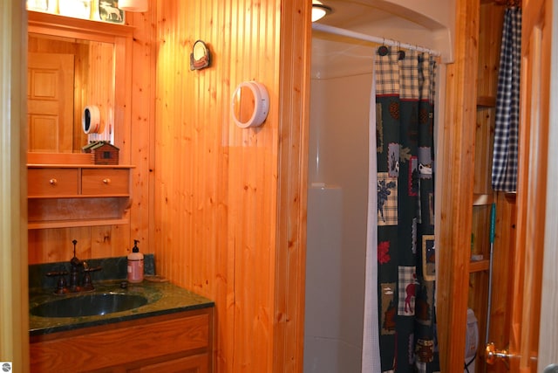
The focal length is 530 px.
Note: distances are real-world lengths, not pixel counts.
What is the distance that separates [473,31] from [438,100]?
387 millimetres

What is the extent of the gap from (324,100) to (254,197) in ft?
5.18

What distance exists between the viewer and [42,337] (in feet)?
6.82

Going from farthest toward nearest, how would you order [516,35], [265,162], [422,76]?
[516,35]
[422,76]
[265,162]

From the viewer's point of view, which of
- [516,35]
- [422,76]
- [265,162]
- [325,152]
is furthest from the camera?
[325,152]

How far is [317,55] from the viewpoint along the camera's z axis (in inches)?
137

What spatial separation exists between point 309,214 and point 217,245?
121cm

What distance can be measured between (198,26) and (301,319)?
1431mm

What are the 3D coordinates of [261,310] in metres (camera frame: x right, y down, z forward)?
(-0.07, 0.49, 2.11)

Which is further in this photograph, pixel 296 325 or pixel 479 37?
pixel 479 37

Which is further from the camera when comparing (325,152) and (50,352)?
(325,152)

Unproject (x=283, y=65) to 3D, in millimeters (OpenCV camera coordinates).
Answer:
(18, -450, 1984)

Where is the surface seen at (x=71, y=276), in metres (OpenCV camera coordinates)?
(-1.03, 0.45, 2.63)

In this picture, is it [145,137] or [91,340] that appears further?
[145,137]

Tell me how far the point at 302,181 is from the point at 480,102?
4.97 ft

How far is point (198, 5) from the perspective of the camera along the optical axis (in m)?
2.53

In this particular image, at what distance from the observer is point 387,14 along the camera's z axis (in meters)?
3.01

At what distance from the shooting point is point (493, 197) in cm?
320

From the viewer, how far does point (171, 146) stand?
2787 mm

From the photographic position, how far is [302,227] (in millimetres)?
2096

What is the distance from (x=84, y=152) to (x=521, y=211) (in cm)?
216

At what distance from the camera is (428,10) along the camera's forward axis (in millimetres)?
2609

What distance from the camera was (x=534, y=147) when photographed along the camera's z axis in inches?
44.4
